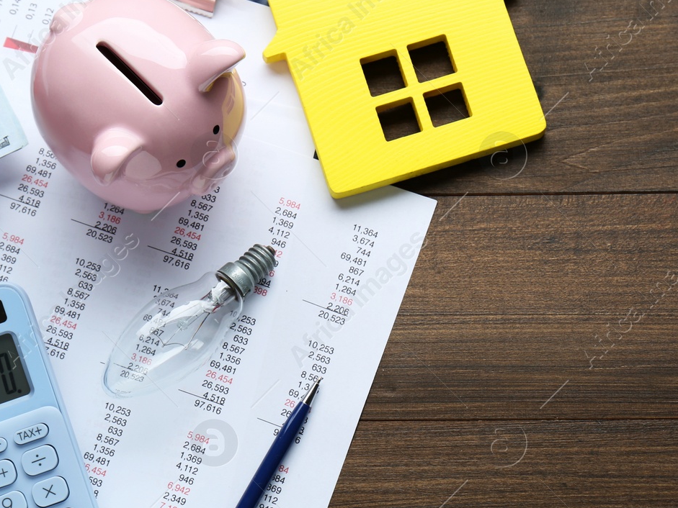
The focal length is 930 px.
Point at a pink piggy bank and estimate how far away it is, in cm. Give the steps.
Pixel: (139, 99)
Opposite edges: (60, 9), (212, 184)
Span in the image = sqrt((212 - 60)**2 + (184 - 9)**2) = 232 px
Physical span ~ 8.6 cm
Depth = focal length * physical span / span in the image = 930 * 8.6 / 232 = 34.5 cm
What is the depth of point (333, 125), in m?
0.42
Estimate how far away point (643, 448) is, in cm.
41.5
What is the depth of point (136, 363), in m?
0.41
